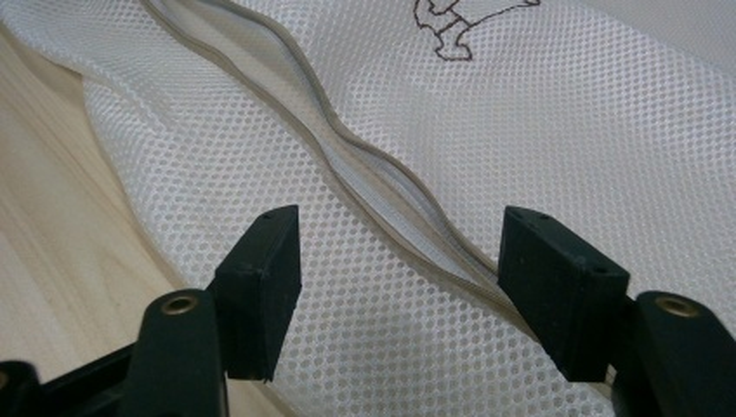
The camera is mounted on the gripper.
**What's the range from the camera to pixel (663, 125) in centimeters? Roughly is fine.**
19 cm

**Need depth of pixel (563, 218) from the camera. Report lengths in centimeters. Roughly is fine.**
16 cm

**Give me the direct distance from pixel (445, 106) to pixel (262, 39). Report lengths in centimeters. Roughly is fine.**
10 cm

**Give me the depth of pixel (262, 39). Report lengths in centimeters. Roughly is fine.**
19 cm

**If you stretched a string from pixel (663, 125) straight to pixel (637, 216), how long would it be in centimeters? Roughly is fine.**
6 cm

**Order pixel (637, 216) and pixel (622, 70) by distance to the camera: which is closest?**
pixel (637, 216)

